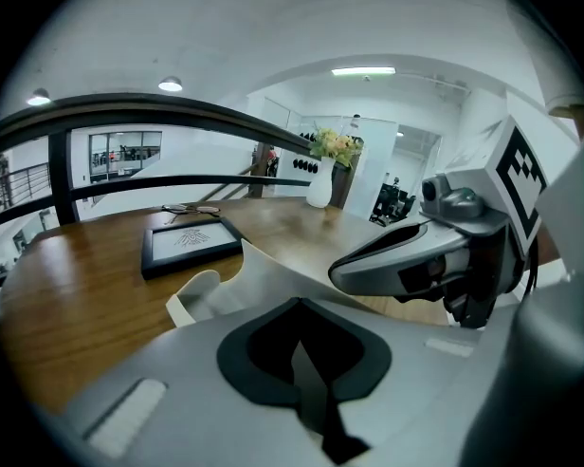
sensor-to-case seen at (202, 292) distance ... 0.125 metres
more distant of the spot at pixel (214, 125) / the spot at pixel (389, 154) ... the spot at pixel (389, 154)
the spot at pixel (202, 259)-to-spot at pixel (212, 117) depth gap ... 0.154 metres
the spot at pixel (211, 210) distance from viewpoint ... 0.312 metres
the spot at pixel (231, 253) camera distance ... 0.197 metres
the spot at pixel (215, 255) depth (from camera) ... 0.180 metres
distance between the case seen at (202, 292) and the spot at pixel (212, 117) ... 0.469 metres
